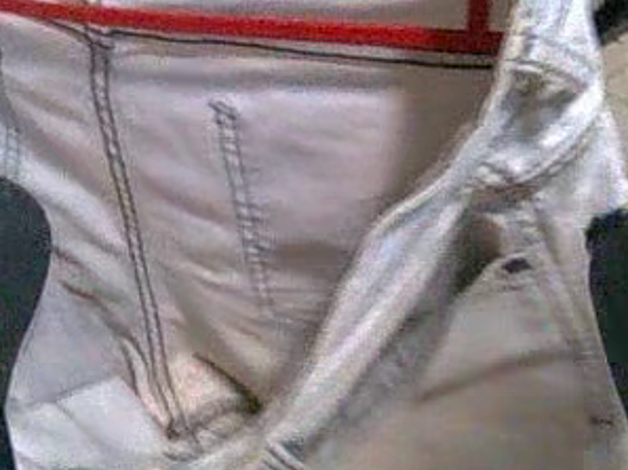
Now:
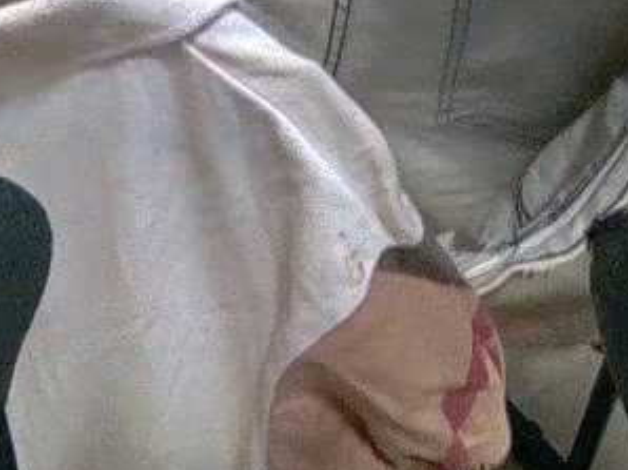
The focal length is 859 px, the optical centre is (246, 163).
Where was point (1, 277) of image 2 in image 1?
on the gripper
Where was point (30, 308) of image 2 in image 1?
on the gripper
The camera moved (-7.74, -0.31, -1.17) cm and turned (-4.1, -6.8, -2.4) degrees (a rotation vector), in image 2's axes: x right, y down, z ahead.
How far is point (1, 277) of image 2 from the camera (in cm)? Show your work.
Match in image 1: it moves with the camera, so can't triangulate
Depth by eye: about 8.6 cm
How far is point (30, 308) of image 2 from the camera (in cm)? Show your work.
Match in image 1: it moves with the camera, so can't triangulate
Depth by eye: about 9.7 cm
